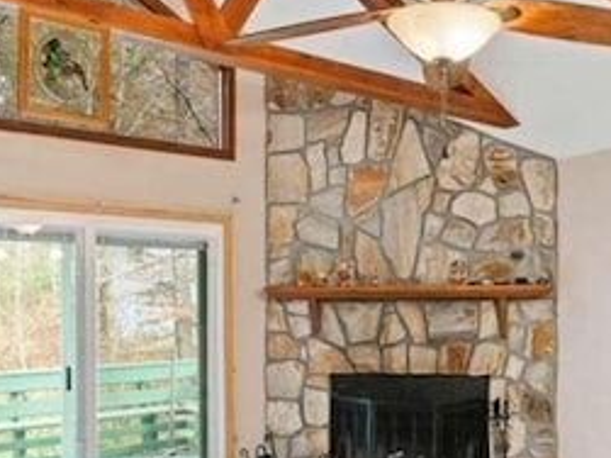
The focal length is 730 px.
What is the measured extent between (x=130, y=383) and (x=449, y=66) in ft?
10.6

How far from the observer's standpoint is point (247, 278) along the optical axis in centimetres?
513

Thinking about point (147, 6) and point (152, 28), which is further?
point (147, 6)

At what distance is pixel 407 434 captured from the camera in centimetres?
473

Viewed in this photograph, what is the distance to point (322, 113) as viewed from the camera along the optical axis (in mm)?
5241

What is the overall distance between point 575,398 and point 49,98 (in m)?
3.68

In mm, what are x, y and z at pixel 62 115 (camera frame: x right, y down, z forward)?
(-1275, -593, 4282)

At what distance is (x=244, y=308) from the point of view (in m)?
5.09

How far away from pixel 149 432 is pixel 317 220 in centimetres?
178

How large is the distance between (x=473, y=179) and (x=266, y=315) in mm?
1706

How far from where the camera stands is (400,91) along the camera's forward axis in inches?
170

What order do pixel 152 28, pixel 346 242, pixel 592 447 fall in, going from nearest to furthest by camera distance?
pixel 152 28 < pixel 592 447 < pixel 346 242

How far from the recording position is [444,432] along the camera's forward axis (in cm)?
466

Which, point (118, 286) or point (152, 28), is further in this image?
point (118, 286)

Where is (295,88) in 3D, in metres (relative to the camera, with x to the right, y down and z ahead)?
(-0.03, -0.96, 5.27)

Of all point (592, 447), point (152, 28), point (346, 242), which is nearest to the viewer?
point (152, 28)

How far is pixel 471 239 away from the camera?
4877 mm

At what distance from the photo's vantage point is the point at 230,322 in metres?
5.01

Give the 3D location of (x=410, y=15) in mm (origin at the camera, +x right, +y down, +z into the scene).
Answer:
(320, -622, 2198)

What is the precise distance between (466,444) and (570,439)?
2.26ft

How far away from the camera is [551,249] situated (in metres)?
4.69

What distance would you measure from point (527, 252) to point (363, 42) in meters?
1.70

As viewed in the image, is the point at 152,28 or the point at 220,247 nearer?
the point at 152,28
